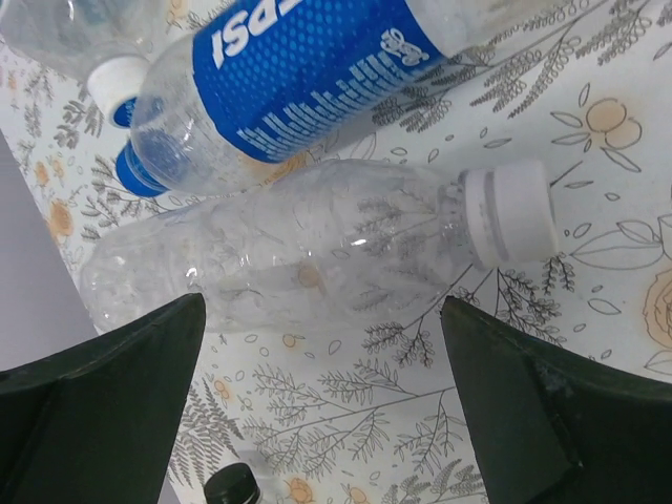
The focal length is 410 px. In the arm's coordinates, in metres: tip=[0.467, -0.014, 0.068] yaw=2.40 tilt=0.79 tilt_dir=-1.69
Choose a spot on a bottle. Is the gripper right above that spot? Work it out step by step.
Bottle: pixel (353, 242)
Going straight down, the gripper lands at: (377, 272)
Offset right in the image: about -0.011 m
Offset up in the image: about 0.013 m
Image right, in the arm's axes = (cos(yaw), sin(yaw)) = (cos(2.40), sin(2.40)) = (-0.737, 0.675)
Image up, in the arm's axes = (-sin(yaw), cos(yaw)) = (-0.675, -0.737)
Move = offset right * image right + offset up * image up = -0.011 * (-0.737, 0.675) + 0.013 * (-0.675, -0.737) = (-0.001, -0.017) m
New position = tip + move = (0.467, -0.014) + (-0.001, -0.017) = (0.466, -0.031) m
Length of the move = sqrt((-0.001)^2 + (-0.017)^2) = 0.017 m
Lined up (within 0.02 m)? 0.017 < 0.02, so yes
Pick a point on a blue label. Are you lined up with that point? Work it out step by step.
Blue label: pixel (286, 68)
Going straight down, the gripper lands at: (377, 272)
Offset right in the image: about -0.003 m
Offset up in the image: about 0.077 m
Image right, in the arm's axes = (cos(yaw), sin(yaw)) = (cos(2.40), sin(2.40)) = (-0.737, 0.675)
Image up, in the arm's axes = (-sin(yaw), cos(yaw)) = (-0.675, -0.737)
Move = offset right * image right + offset up * image up = -0.003 * (-0.737, 0.675) + 0.077 * (-0.675, -0.737) = (-0.050, -0.059) m
New position = tip + move = (0.467, -0.014) + (-0.050, -0.059) = (0.417, -0.073) m
Length of the move = sqrt((-0.050)^2 + (-0.059)^2) = 0.077 m
Lined up (within 0.02 m)? 0.077 >= 0.02, so no
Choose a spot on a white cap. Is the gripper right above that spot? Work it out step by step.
White cap: pixel (116, 81)
Going straight down, the gripper lands at: (377, 272)
Offset right in the image: about -0.111 m
Offset up in the image: about 0.084 m
Image right, in the arm's axes = (cos(yaw), sin(yaw)) = (cos(2.40), sin(2.40)) = (-0.737, 0.675)
Image up, in the arm's axes = (-sin(yaw), cos(yaw)) = (-0.675, -0.737)
Move = offset right * image right + offset up * image up = -0.111 * (-0.737, 0.675) + 0.084 * (-0.675, -0.737) = (0.025, -0.137) m
New position = tip + move = (0.467, -0.014) + (0.025, -0.137) = (0.492, -0.151) m
Length of the move = sqrt(0.025^2 + (-0.137)^2) = 0.139 m
Lined up (within 0.02 m)? 0.139 >= 0.02, so no
